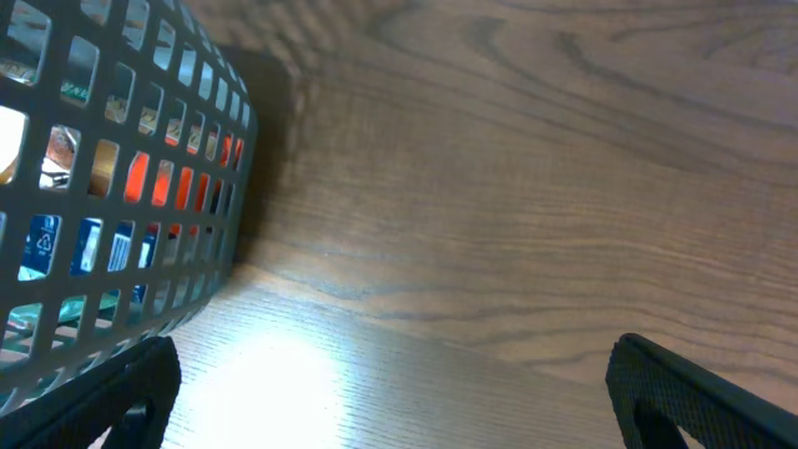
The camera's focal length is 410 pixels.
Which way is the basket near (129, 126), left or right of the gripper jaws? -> Left.
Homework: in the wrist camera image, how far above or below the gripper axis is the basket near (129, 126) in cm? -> Up 3.3 cm.
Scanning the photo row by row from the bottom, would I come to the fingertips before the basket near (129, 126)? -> Yes.
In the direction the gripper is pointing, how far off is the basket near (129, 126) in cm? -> 12.1 cm.
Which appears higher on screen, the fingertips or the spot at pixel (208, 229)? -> The spot at pixel (208, 229).
